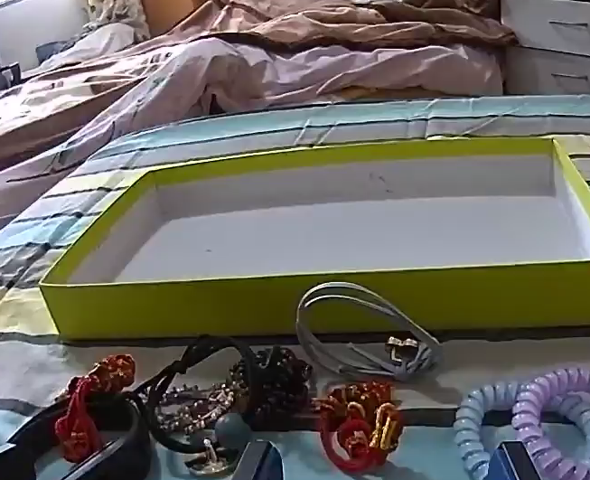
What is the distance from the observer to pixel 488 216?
12.34 inches

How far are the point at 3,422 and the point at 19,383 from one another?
0.03 metres

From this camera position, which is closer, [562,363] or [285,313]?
[562,363]

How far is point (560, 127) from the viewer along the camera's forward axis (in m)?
0.44

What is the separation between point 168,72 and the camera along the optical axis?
92.4 centimetres

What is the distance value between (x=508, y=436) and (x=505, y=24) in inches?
55.28

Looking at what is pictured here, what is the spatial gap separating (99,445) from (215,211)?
210 millimetres

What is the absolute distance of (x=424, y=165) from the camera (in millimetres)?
354

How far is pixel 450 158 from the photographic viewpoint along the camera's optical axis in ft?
1.14

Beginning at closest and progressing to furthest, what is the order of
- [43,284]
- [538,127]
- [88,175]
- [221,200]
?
[43,284] < [221,200] < [538,127] < [88,175]

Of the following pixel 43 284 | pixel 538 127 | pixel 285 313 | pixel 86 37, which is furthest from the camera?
pixel 86 37

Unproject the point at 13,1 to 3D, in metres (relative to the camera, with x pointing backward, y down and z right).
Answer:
(-2.595, -1.347, -1.585)

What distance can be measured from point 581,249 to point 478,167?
3.89 inches

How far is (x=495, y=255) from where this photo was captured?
27.6 centimetres

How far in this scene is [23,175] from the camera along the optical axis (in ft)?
2.54

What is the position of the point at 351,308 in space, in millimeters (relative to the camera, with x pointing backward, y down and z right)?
(-234, 29, 24)

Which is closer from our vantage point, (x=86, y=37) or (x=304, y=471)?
(x=304, y=471)

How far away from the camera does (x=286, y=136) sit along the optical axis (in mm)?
512

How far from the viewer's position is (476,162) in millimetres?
344

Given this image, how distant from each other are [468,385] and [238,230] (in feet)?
0.63

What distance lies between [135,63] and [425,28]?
101.1 centimetres

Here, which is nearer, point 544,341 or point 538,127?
point 544,341

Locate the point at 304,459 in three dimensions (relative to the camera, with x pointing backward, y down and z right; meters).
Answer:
(-0.186, 0.077, 0.002)
